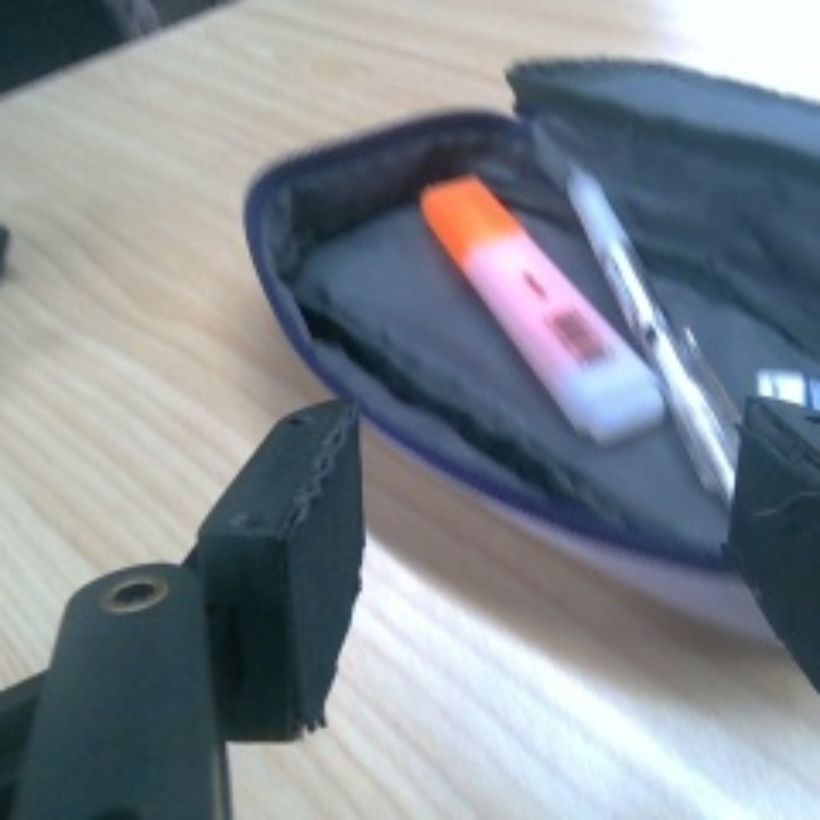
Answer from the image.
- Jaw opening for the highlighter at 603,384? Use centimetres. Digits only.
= 2
